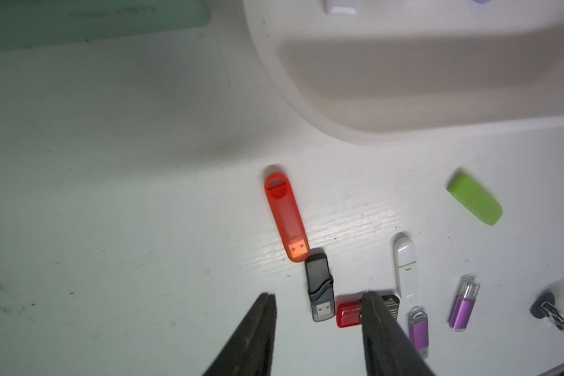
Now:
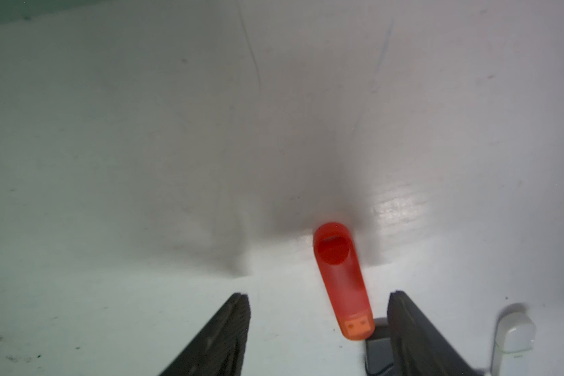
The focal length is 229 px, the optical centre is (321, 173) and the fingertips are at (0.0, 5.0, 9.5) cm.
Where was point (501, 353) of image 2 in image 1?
[398, 268]
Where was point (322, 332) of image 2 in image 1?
[273, 262]
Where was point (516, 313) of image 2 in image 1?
[402, 238]
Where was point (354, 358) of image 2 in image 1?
[300, 284]
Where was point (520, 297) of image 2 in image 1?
[403, 226]
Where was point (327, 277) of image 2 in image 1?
[275, 209]
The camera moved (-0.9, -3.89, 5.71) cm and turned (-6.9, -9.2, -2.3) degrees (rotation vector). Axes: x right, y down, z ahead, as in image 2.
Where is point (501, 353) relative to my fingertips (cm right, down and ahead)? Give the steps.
Same point in image 1: (398, 268)
Lens distortion: small
Without the rotation = (398, 268) rotated by (6.9, 9.2, 2.3) degrees = (434, 246)
Parallax in y = 246 - 353 = -107 px
Pixels from centre = 246 - 173 = 73 px
Depth = (focal length · move down - pixels from centre · move ahead) / parallax = (229 · (-3.89) - 73 · 5.71) / (-107) = (-890.81 - 416.83) / (-107) = -1307.64 / (-107) = 12.2 cm
Right of the camera ≈ 9.6 cm
Down from the camera ≈ 9.0 cm
Offset = (right, down, depth) - fingertips = (9.6, 9.0, 12.2) - (0.0, 5.0, 9.5) = (9.6, 4.0, 2.7) cm
Between the fingers? no
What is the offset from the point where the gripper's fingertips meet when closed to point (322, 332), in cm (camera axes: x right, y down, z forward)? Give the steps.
Same point in image 1: (273, 262)
Lens distortion: small
Without the rotation = (273, 262) rotated by (6.9, 9.2, 2.3) degrees = (309, 229)
Parallax in y = 229 - 332 = -103 px
Pixels from centre = 229 - 173 = 56 px
Depth = (focal length · move down - pixels from centre · move ahead) / parallax = (229 · (-3.89) - 56 · 5.71) / (-103) = (-890.81 - 319.76) / (-103) = -1210.57 / (-103) = 11.8 cm
Right of the camera ≈ 0.0 cm
Down from the camera ≈ 7.7 cm
Offset = (right, down, depth) - fingertips = (0.0, 7.7, 11.8) - (0.0, 5.0, 9.5) = (0.0, 2.7, 2.3) cm
Between the fingers? no
